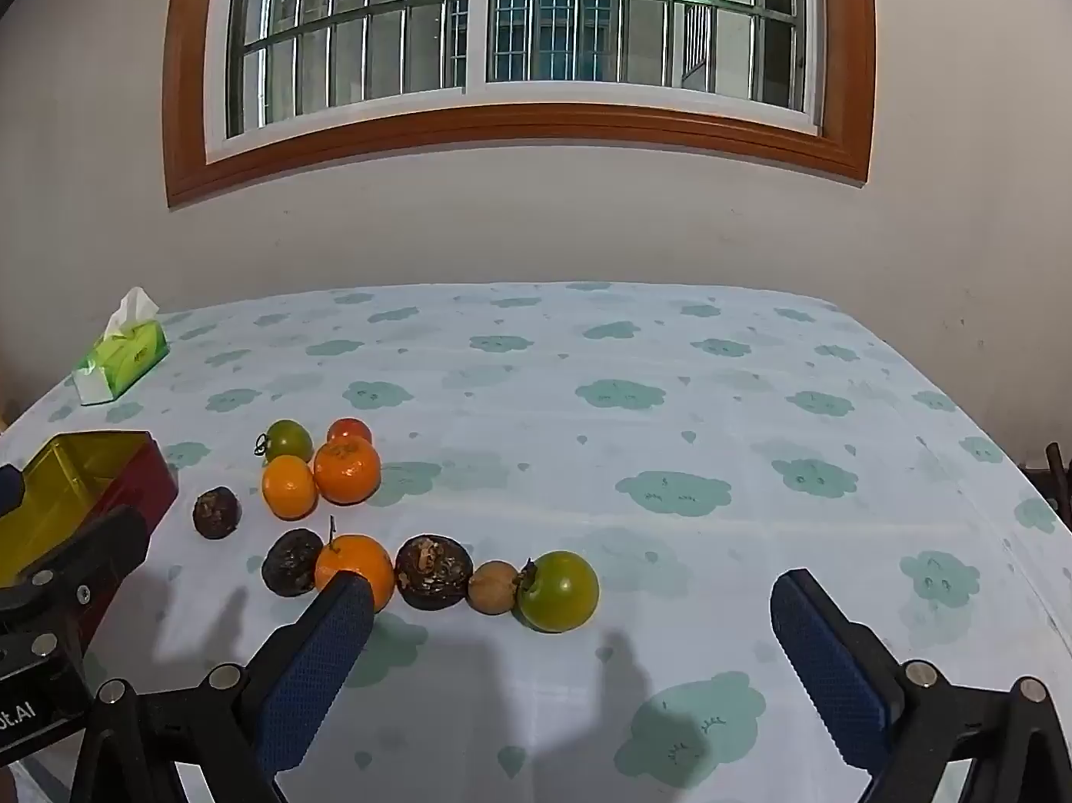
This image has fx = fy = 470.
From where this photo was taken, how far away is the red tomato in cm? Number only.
29.3
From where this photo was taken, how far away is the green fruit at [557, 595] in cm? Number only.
18.9
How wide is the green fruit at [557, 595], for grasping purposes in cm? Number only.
3.5
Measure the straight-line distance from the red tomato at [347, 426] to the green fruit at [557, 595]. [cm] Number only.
19.3
